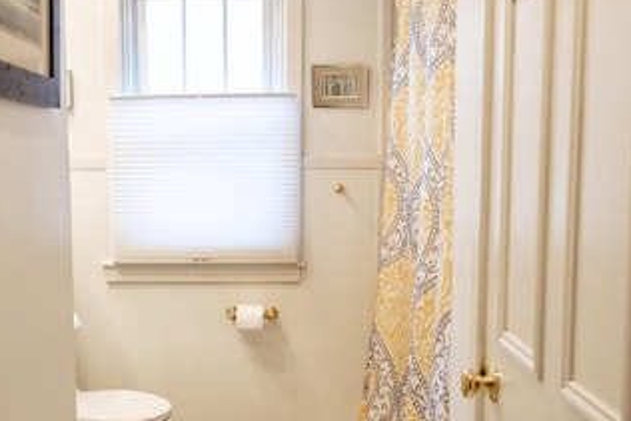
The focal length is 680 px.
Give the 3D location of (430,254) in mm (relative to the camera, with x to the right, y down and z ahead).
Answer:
(346, 137, 2082)

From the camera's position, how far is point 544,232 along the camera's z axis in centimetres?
106

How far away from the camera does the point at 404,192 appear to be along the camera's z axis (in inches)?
97.7

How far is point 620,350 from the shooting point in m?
0.81

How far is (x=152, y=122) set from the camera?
280 centimetres

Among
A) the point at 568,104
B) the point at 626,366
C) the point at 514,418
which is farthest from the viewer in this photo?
the point at 514,418

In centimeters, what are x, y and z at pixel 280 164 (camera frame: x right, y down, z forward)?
(-15, -19, 282)

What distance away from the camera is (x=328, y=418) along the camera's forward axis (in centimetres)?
290

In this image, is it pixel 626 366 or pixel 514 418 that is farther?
pixel 514 418

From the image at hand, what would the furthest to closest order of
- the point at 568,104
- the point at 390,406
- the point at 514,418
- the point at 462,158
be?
the point at 390,406, the point at 462,158, the point at 514,418, the point at 568,104

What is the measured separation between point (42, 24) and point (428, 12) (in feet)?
4.48

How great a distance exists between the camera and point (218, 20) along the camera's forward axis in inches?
116

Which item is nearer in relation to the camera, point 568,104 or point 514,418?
point 568,104

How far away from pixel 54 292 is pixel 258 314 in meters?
1.67

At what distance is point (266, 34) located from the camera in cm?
295

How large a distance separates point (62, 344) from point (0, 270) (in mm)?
309

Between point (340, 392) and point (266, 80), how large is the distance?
1379 millimetres

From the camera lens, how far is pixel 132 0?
114 inches

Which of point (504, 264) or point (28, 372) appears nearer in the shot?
point (28, 372)

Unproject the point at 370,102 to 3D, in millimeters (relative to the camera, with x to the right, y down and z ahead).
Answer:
(223, -442, 2867)

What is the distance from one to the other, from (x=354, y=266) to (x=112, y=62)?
1313 millimetres

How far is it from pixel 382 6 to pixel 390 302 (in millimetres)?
1206

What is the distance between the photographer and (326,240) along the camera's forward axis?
2.87m
